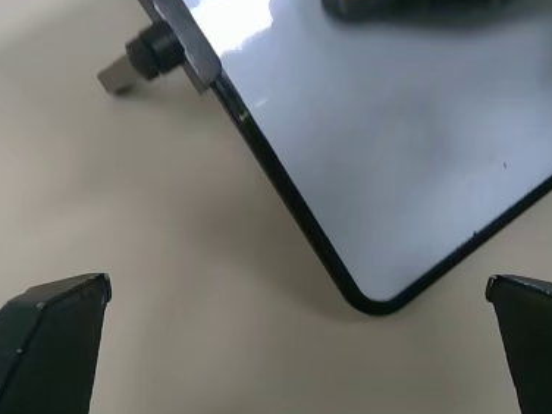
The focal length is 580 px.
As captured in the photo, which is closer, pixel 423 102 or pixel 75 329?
pixel 75 329

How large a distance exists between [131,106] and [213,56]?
0.173 feet

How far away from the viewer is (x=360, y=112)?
0.171m

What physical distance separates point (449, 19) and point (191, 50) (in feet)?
0.256

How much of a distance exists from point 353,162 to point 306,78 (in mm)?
27

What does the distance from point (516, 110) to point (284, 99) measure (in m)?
0.076

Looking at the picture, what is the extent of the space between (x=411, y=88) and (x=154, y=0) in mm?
77

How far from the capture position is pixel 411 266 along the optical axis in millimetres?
174

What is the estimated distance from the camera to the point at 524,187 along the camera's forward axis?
0.614 feet

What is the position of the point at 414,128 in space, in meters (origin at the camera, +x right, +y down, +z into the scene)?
(0.041, -0.023, 0.176)

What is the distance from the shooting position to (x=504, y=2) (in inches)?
7.06

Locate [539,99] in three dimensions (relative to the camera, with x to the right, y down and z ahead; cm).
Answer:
(8.3, -3.4, 18.8)

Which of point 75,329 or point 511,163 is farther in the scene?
point 511,163

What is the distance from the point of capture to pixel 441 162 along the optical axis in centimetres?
17.8

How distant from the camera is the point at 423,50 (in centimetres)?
17.6

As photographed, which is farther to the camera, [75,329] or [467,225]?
[467,225]

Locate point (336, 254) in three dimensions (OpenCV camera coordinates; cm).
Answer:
(1.7, 1.4, 16.7)

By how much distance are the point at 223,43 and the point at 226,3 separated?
0.011 metres

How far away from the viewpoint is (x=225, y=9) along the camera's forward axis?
16.1 cm

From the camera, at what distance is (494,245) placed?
18.8 centimetres

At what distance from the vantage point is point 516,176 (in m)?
0.186
